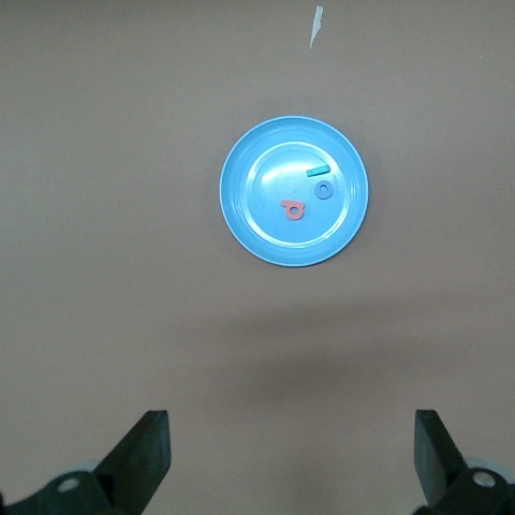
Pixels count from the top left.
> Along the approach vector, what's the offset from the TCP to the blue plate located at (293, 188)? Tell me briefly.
Around 41.7 cm forward.
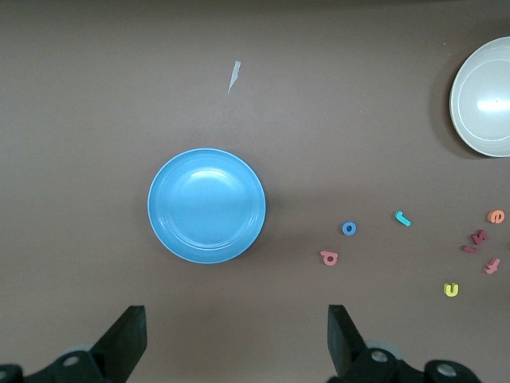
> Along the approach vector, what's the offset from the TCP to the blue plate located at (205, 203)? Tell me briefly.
Around 37.5 cm forward.
